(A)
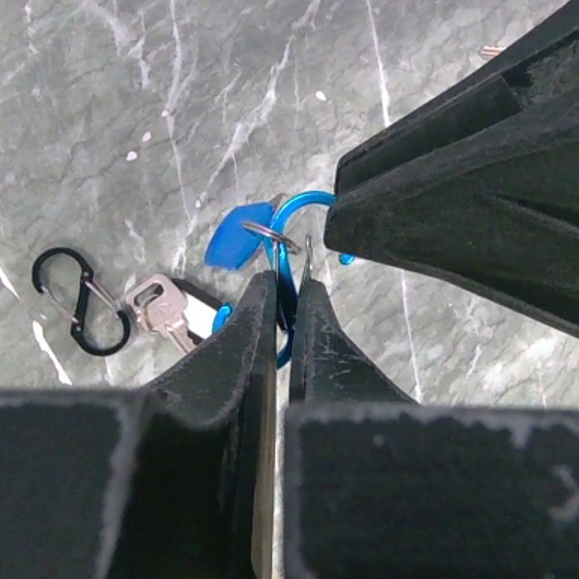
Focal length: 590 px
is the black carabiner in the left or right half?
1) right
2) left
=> 2)
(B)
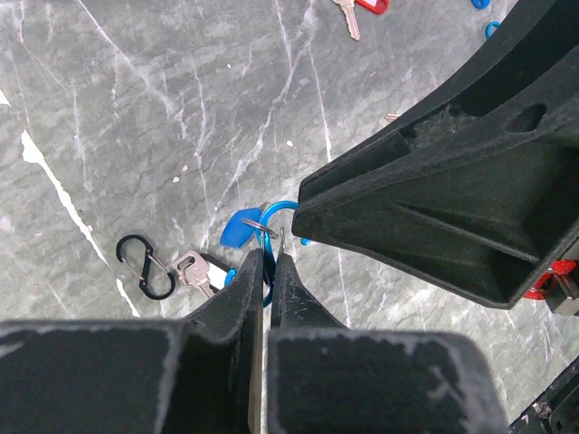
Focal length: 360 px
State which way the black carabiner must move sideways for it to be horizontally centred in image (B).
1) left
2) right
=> 2)
